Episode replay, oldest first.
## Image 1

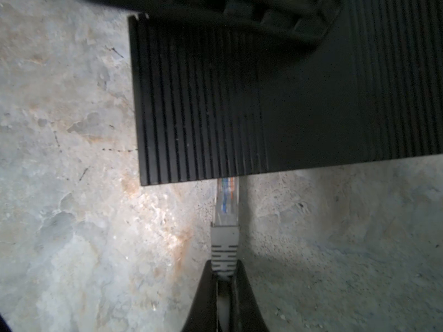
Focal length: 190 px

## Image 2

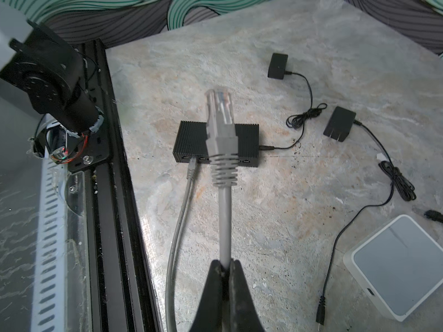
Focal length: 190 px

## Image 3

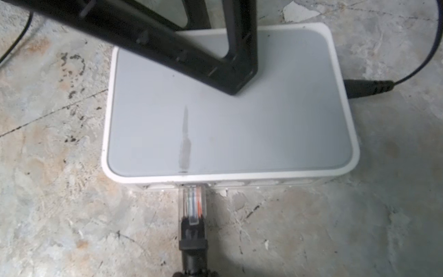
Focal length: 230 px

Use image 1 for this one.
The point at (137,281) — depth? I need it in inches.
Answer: 4.0 in
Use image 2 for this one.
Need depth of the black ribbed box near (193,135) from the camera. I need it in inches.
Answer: 12.6 in
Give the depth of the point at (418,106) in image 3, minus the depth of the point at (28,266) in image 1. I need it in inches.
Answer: 1.1 in
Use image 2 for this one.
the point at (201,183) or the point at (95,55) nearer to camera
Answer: the point at (201,183)
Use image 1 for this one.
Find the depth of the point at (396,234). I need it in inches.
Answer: 3.8 in
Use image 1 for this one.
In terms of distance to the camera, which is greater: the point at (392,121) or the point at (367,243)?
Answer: the point at (367,243)
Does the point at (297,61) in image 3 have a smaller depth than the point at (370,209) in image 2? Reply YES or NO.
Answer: YES
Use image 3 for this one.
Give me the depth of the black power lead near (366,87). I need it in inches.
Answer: 4.9 in
